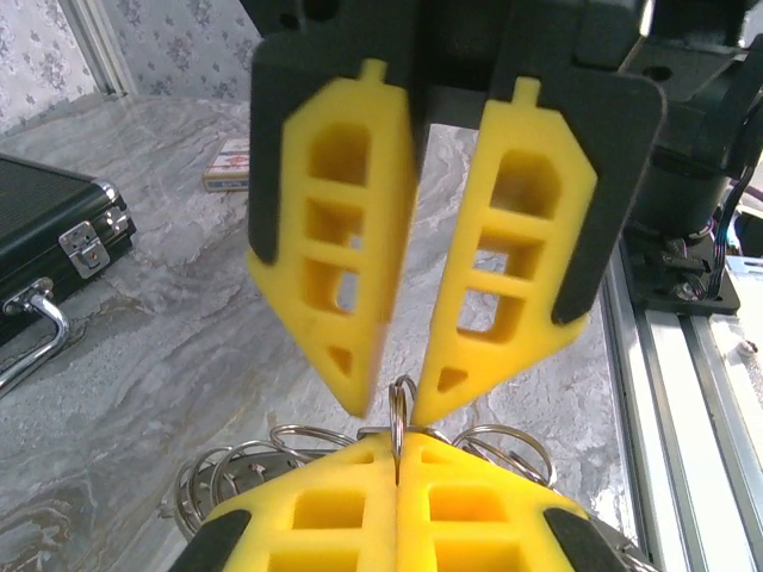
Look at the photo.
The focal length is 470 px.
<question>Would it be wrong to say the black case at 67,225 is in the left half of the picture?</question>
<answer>no</answer>
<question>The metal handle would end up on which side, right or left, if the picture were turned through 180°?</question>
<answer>right</answer>
